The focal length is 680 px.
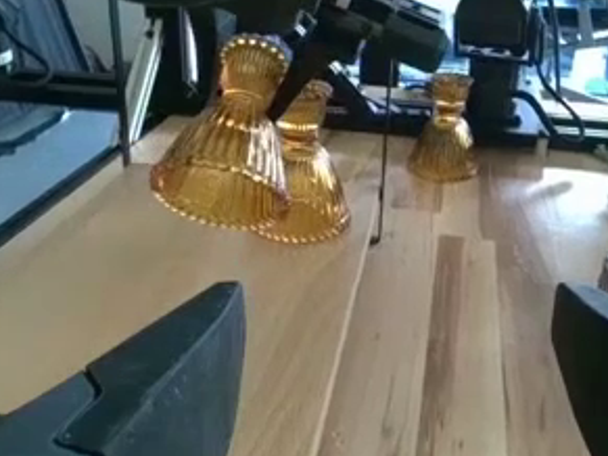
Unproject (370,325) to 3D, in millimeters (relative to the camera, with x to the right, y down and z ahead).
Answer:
(43, 61, 430)

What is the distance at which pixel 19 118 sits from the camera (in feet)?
11.033

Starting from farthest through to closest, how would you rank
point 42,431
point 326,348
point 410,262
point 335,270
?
point 410,262, point 335,270, point 326,348, point 42,431

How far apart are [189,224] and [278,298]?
0.103 meters

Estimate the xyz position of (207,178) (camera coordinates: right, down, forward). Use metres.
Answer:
(-0.054, -0.028, 0.389)

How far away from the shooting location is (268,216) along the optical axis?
1.341 feet

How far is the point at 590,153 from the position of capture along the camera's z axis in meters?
0.696

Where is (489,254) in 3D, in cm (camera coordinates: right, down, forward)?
(14.2, 2.0, 50.9)

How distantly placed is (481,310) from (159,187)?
221mm

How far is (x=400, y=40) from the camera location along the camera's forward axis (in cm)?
32.6

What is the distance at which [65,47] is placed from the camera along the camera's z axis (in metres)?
3.292

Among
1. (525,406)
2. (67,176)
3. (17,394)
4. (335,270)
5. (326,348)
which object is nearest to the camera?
(17,394)

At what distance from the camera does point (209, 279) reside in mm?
390

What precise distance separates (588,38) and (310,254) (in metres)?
3.252

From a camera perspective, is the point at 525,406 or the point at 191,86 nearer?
the point at 525,406

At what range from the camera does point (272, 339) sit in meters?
0.342

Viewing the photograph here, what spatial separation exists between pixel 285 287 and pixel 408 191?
25.8 cm

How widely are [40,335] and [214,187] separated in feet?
0.390

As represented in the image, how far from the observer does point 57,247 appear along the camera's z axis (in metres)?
0.420

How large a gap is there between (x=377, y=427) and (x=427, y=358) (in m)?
0.066

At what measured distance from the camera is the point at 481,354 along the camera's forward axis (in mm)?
404

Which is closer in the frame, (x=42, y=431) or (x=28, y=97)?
(x=42, y=431)

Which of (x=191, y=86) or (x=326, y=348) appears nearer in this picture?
(x=326, y=348)
